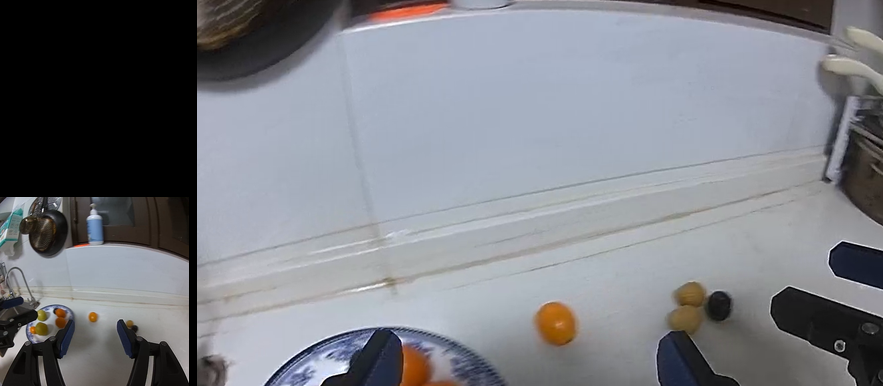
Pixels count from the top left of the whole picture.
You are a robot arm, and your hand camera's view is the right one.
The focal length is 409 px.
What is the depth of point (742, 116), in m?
0.46
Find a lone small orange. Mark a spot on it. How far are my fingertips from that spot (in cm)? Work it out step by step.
Where the fingertips would meet: pixel (529, 335), depth ≈ 13.1 cm
Lone small orange: pixel (555, 323), depth ≈ 32.3 cm
Forward = object depth − fingertip depth = 32.3 − 13.1 = 19.2 cm
Right of the fingertips ≈ 2.1 cm
Down from the fingertips ≈ 4.1 cm
Distance = √(forward² + right² + down²) = √(19.2² + 2.1² + 4.1²) = 19.7 cm
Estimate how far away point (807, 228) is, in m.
0.47
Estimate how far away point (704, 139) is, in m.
0.46
